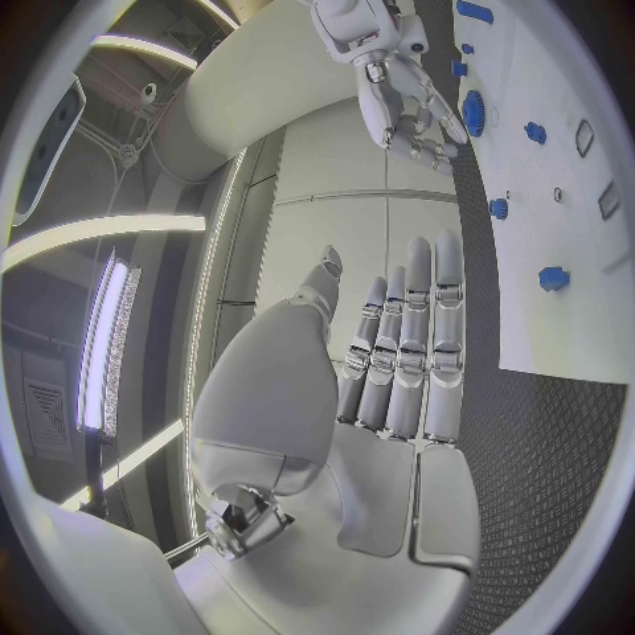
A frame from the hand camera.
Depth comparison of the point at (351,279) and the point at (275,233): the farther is the point at (275,233).
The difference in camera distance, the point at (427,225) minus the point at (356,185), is -16.6 cm.
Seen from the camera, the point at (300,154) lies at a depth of 117.9 cm.
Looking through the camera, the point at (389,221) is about 91.5 cm away.
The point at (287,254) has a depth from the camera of 115.0 cm.
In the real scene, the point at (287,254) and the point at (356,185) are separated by 57.5 cm, point to point.
